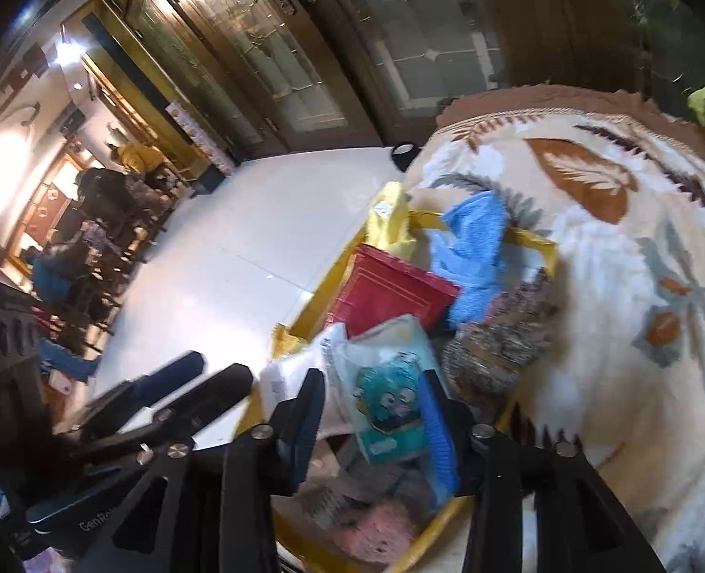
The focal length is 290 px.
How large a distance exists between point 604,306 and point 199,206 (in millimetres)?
2694

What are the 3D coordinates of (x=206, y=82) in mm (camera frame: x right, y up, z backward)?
(-1047, 1452, -1485)

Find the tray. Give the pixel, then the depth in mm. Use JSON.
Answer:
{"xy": [536, 241], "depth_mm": 187}

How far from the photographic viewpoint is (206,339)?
113.9 cm

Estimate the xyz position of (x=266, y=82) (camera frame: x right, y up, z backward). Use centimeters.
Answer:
(-49.0, 113.3, -127.3)

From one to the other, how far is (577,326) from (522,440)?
0.320 feet

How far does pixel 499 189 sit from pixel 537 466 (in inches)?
11.41

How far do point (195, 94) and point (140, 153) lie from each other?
3.510ft

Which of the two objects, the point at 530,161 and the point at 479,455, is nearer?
the point at 479,455

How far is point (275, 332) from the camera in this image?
0.25 meters

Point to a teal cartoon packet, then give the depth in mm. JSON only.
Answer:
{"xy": [390, 392], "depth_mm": 148}

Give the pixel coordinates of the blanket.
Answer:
(620, 306)

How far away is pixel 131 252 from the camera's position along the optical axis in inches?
97.58

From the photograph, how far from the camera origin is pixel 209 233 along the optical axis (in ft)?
5.70

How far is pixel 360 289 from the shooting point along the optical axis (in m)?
0.20

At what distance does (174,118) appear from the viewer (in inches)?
67.45

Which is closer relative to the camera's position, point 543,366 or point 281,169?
point 543,366

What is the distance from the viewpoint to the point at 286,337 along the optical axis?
0.796 ft

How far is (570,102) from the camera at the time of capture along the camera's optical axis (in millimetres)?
283

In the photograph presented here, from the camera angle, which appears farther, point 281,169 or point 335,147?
point 281,169
